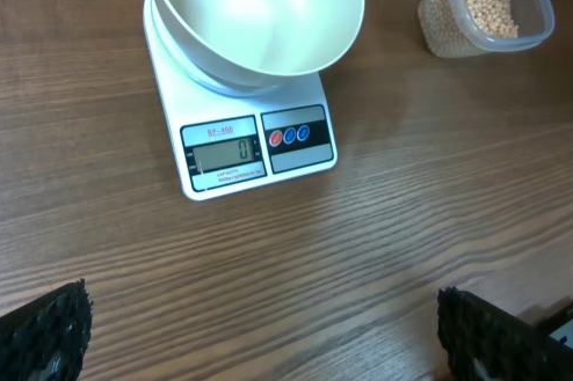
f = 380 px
- Which side would I find the display on relative to my fingers, left or right?
= left
- Work out how far left or right the white scale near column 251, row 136 is from the claw. [cm] Digits only. Use signs: + is right.
= -2.0
- Where along the depth axis is the display, counting from the camera? [cm] Digits only.
= 31.3
